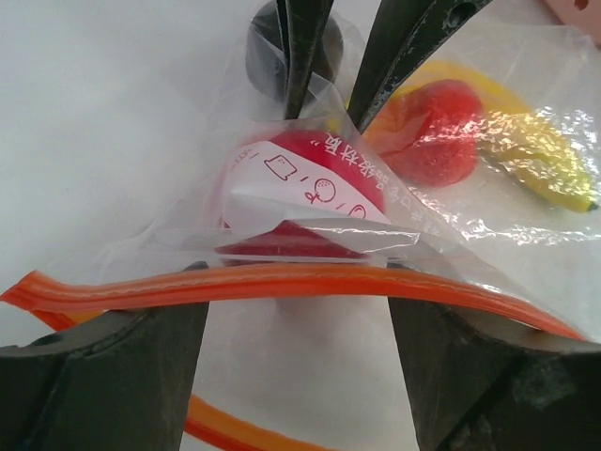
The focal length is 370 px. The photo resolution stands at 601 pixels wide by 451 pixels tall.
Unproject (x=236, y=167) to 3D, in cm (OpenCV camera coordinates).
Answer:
(-2.3, -2.0, 12.4)

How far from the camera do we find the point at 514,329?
80 millimetres

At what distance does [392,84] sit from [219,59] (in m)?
0.18

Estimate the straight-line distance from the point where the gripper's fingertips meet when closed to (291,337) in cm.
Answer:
4.7

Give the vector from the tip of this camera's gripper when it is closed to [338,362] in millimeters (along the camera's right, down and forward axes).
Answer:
(19, 46, 24)

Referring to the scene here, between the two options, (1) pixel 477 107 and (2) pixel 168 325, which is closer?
(2) pixel 168 325

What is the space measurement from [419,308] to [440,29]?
0.319 ft

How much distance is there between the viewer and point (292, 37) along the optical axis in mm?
138

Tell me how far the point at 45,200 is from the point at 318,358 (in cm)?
18.3

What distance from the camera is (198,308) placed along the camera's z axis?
5.26 inches

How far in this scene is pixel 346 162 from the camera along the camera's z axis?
0.14 metres

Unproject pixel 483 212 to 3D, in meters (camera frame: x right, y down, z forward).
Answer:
(0.108, -0.008, 0.219)

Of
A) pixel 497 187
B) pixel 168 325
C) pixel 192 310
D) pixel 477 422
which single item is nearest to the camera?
pixel 477 422

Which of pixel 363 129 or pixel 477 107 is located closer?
pixel 363 129

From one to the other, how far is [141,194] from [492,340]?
0.671 ft

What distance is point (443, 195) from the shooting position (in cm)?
22.4

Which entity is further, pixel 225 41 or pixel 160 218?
pixel 225 41

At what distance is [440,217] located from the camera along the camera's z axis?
0.21 m

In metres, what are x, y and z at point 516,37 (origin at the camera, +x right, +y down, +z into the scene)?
(0.184, -0.163, 0.311)

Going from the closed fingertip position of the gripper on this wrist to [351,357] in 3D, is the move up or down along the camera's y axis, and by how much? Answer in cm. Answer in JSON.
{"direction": "down", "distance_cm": 4.4}

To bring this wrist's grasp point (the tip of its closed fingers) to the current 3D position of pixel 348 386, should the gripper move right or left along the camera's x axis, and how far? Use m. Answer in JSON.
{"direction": "right", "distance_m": 0.023}

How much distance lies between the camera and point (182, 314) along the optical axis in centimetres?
11.6

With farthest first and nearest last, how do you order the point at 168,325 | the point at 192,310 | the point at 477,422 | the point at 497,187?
the point at 497,187 → the point at 192,310 → the point at 168,325 → the point at 477,422

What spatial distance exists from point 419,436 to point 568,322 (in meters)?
0.13

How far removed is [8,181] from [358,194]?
0.22 m

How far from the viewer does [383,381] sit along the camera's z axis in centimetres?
17.0

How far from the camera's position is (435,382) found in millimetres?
97
